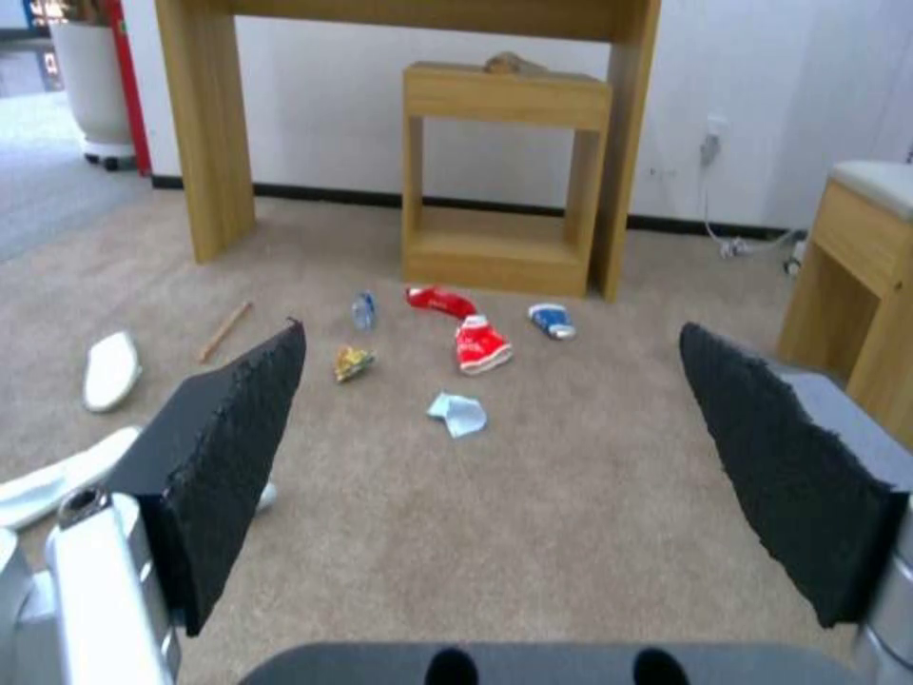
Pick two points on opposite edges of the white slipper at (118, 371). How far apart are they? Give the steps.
True span ≈ 11.8 cm
Opposite edges: (86, 371), (141, 371)
Apparent span = 141 - 86 = 55 px
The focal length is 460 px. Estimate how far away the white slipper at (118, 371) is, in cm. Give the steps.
Distance = focal length × true span / apparent span = 460 × 11.8 / 55 = 98.7 cm
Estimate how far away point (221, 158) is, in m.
1.549
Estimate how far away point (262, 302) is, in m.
1.318
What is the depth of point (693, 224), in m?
1.980
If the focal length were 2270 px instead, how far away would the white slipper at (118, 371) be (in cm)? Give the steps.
Distance = focal length × true span / apparent span = 2270 × 11.8 / 55 = 487.0 cm
